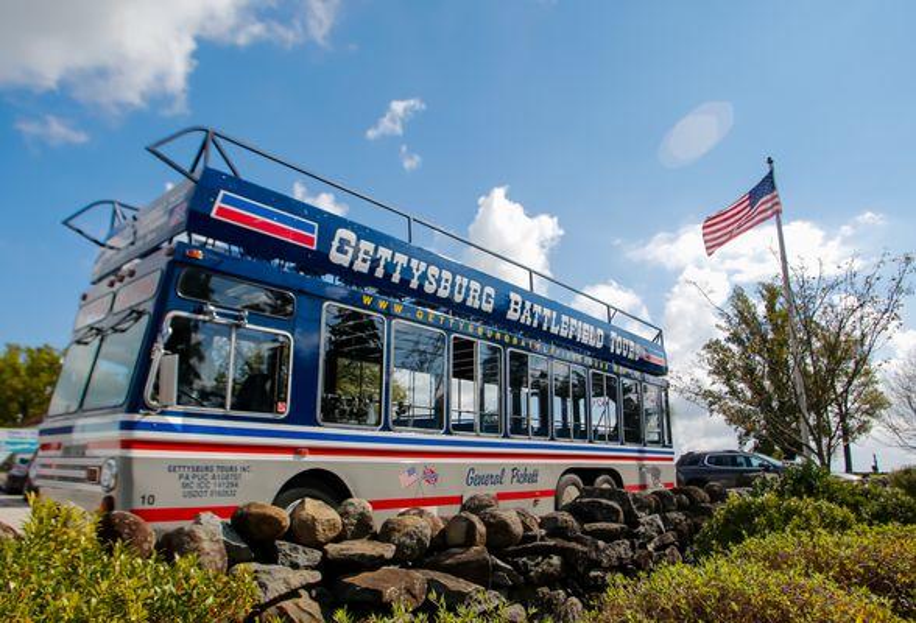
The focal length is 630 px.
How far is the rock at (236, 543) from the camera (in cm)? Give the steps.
Edge pixels: (224, 520), (233, 565)
Real size ≈ 36.0 cm
Apparent size = √((233 − 224)² + (565 − 520)²) = 46 px
Depth = focal length × real size / apparent size = 630 × 36.0 / 46 = 493.0 cm
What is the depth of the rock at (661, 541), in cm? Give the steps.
Edge pixels: (647, 546), (676, 540)
Real size ≈ 38.9 cm
Apparent size = √((676 − 647)² + (546 − 540)²) = 30 px
Depth = focal length × real size / apparent size = 630 × 38.9 / 30 = 816.9 cm
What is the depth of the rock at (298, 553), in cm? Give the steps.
Edge pixels: (275, 550), (321, 562)
Real size ≈ 37.1 cm
Apparent size = √((321 − 275)² + (562 − 550)²) = 48 px
Depth = focal length × real size / apparent size = 630 × 37.1 / 48 = 486.9 cm
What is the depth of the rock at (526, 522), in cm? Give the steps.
Edge pixels: (523, 508), (535, 534)
Real size ≈ 30.6 cm
Apparent size = √((535 − 523)² + (534 − 508)²) = 29 px
Depth = focal length × real size / apparent size = 630 × 30.6 / 29 = 664.8 cm
